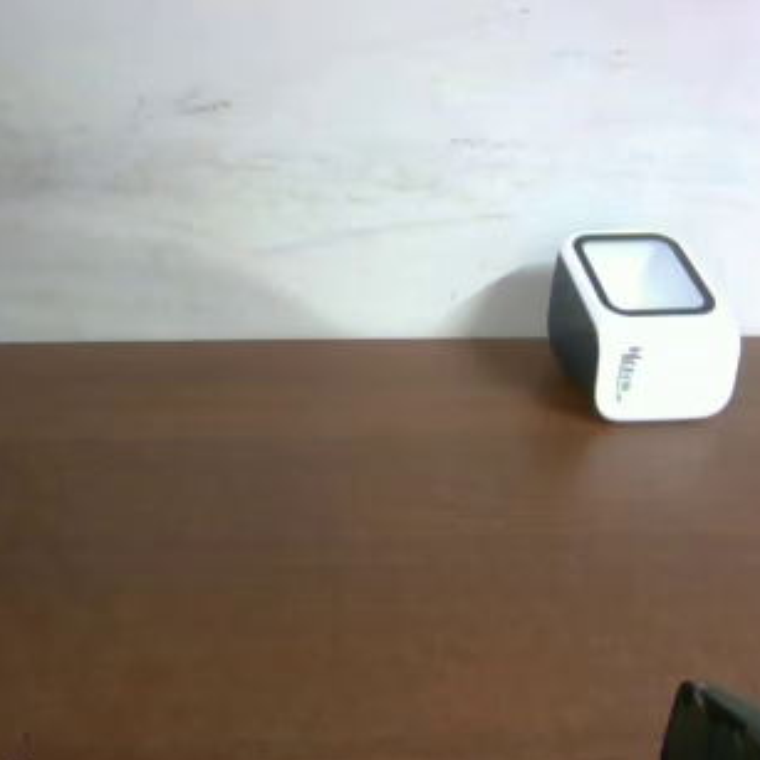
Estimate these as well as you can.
**Tell me if the scanner would slide into a 96 millimetres opening without touching the sides. Reply YES or NO.**
NO

